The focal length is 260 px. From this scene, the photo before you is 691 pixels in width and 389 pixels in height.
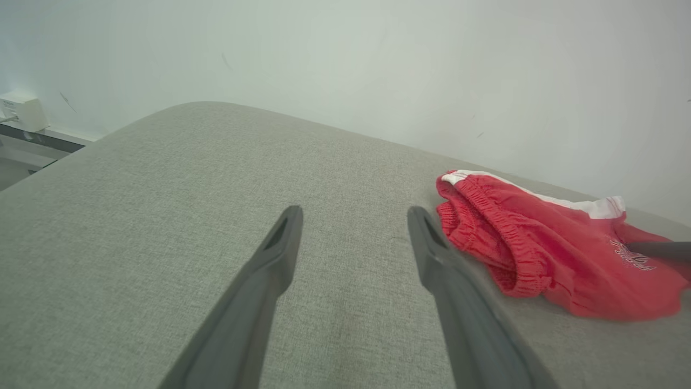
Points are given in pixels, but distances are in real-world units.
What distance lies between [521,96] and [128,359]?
710mm

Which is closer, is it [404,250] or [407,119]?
[404,250]

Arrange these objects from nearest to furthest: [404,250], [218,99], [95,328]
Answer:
[95,328] → [404,250] → [218,99]

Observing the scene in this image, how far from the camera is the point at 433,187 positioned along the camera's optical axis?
0.324m

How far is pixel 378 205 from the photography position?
0.274 meters

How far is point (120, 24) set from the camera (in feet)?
1.787

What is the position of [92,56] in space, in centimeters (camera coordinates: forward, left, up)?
(59.2, 61.8, 35.7)

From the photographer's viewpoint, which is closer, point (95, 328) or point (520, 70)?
point (95, 328)

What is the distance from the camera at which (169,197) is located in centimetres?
23.4

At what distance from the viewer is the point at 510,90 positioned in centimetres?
53.8

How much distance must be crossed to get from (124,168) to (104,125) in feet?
2.154

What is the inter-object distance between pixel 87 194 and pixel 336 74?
0.482 meters

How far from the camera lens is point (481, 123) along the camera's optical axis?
1.915 feet

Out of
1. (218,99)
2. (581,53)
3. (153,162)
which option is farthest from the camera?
(218,99)

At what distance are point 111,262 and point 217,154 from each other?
15.8cm

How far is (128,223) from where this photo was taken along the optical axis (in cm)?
20.5

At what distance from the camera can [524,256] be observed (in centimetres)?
19.6

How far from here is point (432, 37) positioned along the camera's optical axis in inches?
19.79

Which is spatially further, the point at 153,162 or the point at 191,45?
the point at 191,45

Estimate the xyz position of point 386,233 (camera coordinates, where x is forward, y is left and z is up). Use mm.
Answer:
(244, -37, -26)

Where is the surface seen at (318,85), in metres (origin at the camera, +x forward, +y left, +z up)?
(0.579, 0.064, 0.265)

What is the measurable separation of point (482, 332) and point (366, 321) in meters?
0.129

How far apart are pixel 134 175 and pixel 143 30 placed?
1.708ft
